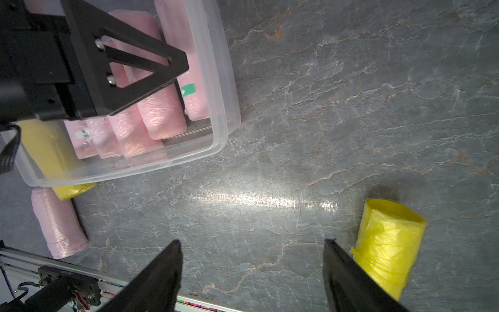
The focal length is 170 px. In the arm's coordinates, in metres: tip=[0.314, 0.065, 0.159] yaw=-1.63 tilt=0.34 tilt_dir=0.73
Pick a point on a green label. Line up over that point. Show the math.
Green label: pixel (188, 90)
Spot straight below the gripper: (278, 167)
Error right in the picture: about -0.094 m
Error up in the picture: about 0.089 m
Picture right, in the arm's axes = (cos(yaw), sin(yaw)) = (cos(-1.63), sin(-1.63)) = (-0.059, -0.998)
Picture up, in the arm's axes = (-sin(yaw), cos(yaw)) = (0.998, -0.059)
Move = error right * picture right + error up * picture up = -0.094 * (-0.059, -0.998) + 0.089 * (0.998, -0.059) = (0.094, 0.089) m
New position = tip + move = (0.314, 0.065) + (0.094, 0.089) = (0.408, 0.154) m
Distance to move = sqrt(0.094^2 + 0.089^2) = 0.129 m
Lined up already (within 0.02 m)? 0.129 >= 0.02, so no
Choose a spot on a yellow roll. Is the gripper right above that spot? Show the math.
Yellow roll: pixel (386, 243)
Spot straight below the gripper: (278, 167)
Error right in the picture: about 0.115 m
Error up in the picture: about -0.051 m
Picture right, in the arm's axes = (cos(yaw), sin(yaw)) = (cos(-1.63), sin(-1.63)) = (-0.059, -0.998)
Picture up, in the arm's axes = (-sin(yaw), cos(yaw)) = (0.998, -0.059)
Move = error right * picture right + error up * picture up = 0.115 * (-0.059, -0.998) + (-0.051) * (0.998, -0.059) = (-0.058, -0.112) m
New position = tip + move = (0.314, 0.065) + (-0.058, -0.112) = (0.256, -0.047) m
Distance to move = sqrt((-0.058)^2 + (-0.112)^2) = 0.126 m
Lined up (within 0.02 m)? 0.126 >= 0.02, so no
